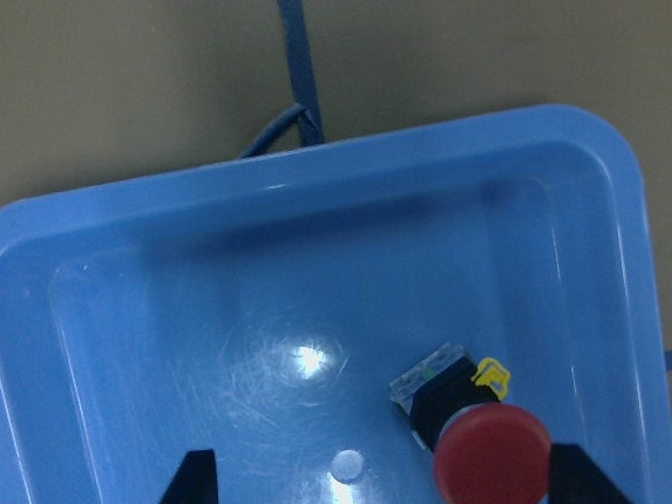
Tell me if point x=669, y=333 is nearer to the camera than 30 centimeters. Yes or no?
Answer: Yes
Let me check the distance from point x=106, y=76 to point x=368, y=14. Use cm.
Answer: 11.0 centimeters
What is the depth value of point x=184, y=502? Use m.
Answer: 0.117 meters
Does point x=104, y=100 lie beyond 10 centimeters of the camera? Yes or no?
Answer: Yes
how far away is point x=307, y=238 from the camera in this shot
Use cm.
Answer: 22.9 centimeters
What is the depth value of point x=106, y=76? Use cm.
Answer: 22.1 centimeters
